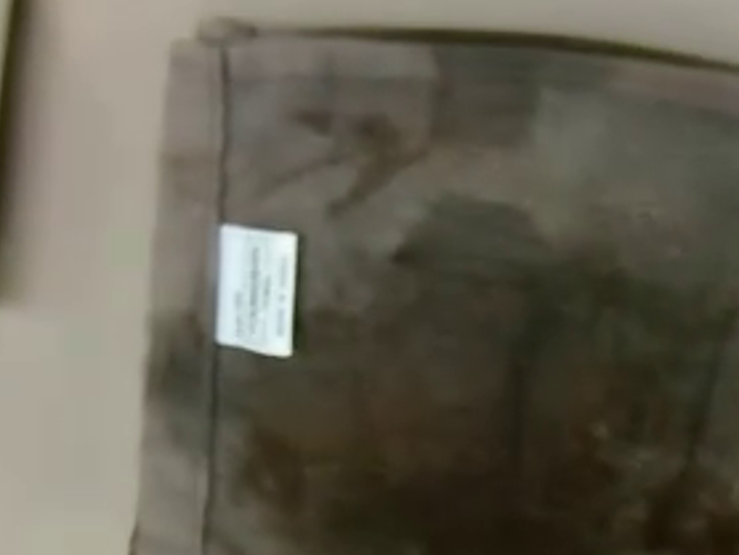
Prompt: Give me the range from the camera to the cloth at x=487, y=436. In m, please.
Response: Estimated at 0.231m.

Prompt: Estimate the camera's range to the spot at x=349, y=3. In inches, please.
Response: About 9.7in from the camera.

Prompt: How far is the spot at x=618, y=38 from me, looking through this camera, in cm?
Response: That's 22.2cm.

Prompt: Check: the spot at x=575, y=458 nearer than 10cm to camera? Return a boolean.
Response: false

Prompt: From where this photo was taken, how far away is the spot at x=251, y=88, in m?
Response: I'd say 0.241m.

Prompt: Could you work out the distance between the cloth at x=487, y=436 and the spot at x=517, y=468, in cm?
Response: The distance is about 1.1cm.

